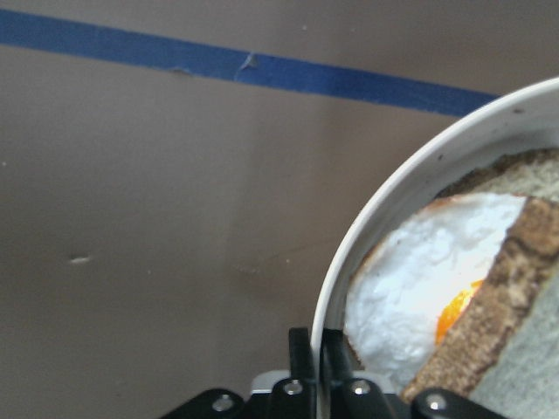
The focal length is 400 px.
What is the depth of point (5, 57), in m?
0.129
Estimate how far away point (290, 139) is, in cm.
15.1
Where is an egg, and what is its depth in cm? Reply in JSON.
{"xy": [416, 281], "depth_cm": 15.5}
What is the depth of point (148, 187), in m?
0.148
